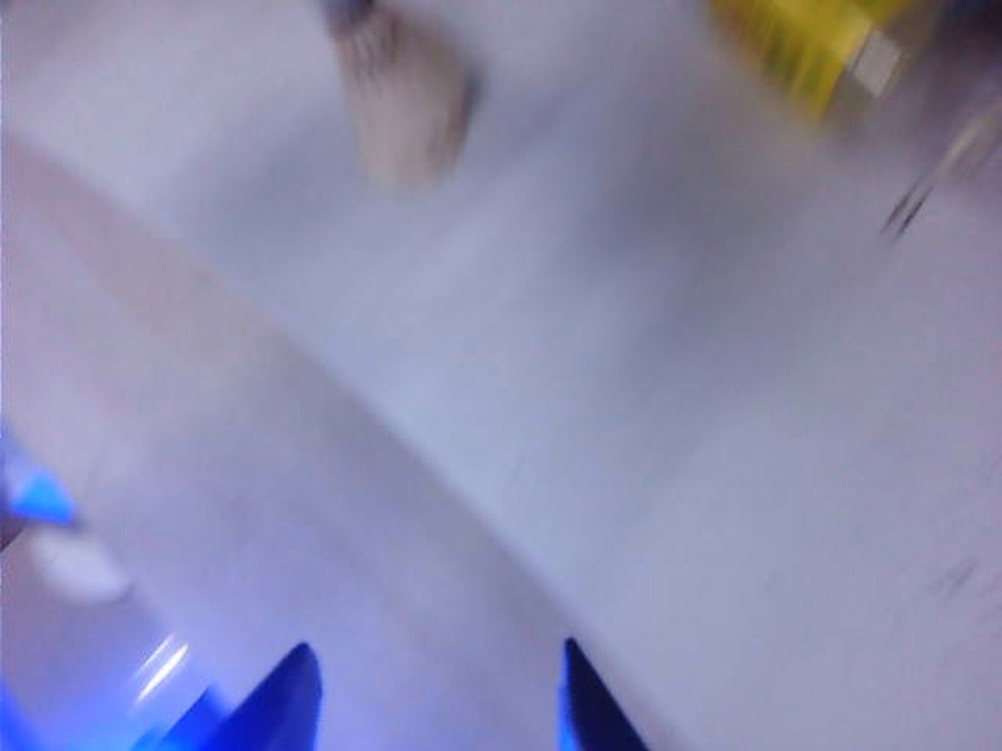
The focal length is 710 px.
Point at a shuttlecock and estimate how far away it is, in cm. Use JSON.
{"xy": [404, 79], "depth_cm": 32.0}
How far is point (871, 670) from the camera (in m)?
0.263
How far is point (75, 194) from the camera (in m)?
0.484
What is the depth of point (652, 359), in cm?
31.5
